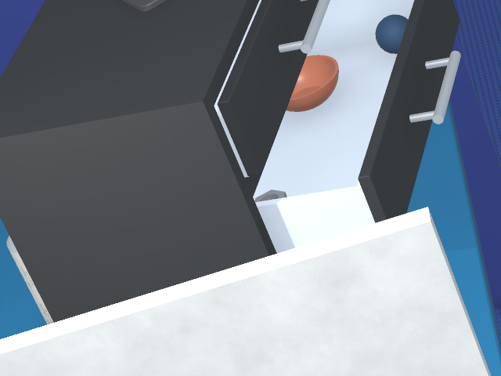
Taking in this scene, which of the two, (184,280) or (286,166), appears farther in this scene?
(286,166)

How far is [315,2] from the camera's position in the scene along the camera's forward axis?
83.45 inches

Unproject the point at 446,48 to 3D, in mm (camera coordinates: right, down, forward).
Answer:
(210, -149, 2172)

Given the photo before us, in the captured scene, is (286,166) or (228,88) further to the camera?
(286,166)

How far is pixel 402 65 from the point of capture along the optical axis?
2.026 m

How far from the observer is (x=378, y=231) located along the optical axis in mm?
1540

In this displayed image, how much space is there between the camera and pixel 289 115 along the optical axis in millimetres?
2195

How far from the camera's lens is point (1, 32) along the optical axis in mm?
2799

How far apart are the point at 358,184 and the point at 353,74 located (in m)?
0.338

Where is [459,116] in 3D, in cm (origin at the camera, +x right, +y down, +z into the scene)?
(29.8, -10.2, 288.5)

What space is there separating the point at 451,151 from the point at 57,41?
1.581 feet

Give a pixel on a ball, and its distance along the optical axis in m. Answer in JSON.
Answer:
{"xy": [391, 33], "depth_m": 2.195}

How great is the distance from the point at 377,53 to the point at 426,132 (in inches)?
8.05

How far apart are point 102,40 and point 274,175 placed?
235mm

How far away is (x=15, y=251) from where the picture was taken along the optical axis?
217.9 centimetres

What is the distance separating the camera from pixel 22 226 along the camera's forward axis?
6.500 feet

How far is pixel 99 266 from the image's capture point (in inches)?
78.33

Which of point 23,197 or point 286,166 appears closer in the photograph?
point 23,197
